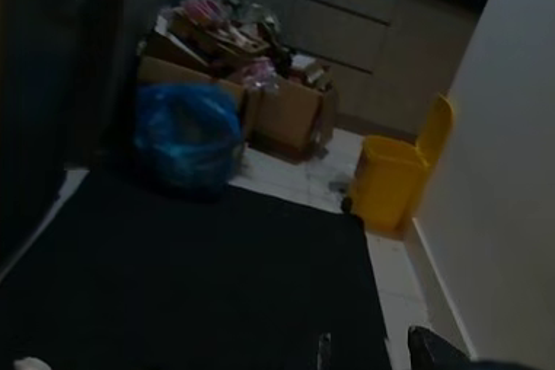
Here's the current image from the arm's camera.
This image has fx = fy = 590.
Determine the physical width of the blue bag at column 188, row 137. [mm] 302 millimetres
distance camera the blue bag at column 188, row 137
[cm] 167.5 centimetres
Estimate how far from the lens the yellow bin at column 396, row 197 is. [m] 1.856 metres
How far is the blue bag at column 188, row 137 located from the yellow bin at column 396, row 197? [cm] 66.3 centimetres
